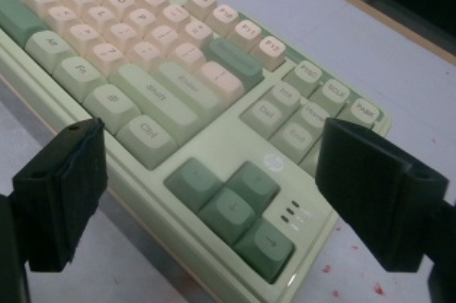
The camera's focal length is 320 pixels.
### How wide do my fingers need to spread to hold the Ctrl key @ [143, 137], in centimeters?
2.2

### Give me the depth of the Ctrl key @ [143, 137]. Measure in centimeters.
13.7

